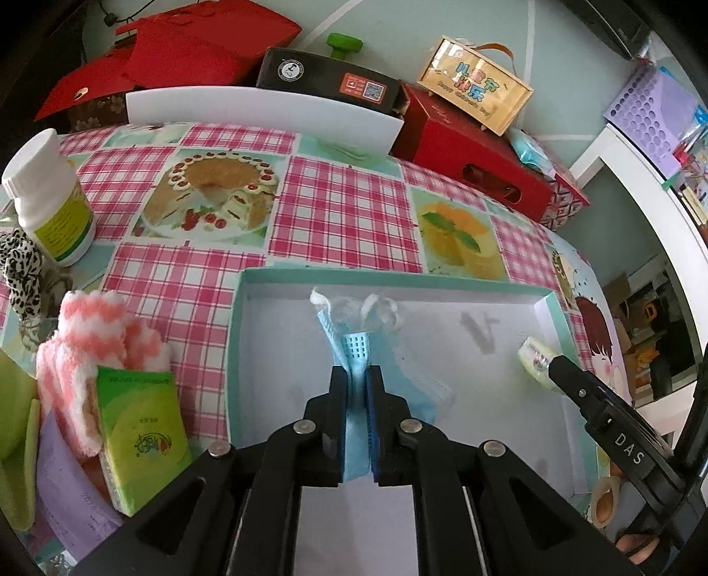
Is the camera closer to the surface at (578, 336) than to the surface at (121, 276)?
no
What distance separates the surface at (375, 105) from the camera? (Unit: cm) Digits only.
28.1
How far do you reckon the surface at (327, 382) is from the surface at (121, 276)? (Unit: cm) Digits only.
16.0
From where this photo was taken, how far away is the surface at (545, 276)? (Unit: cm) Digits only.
29.4
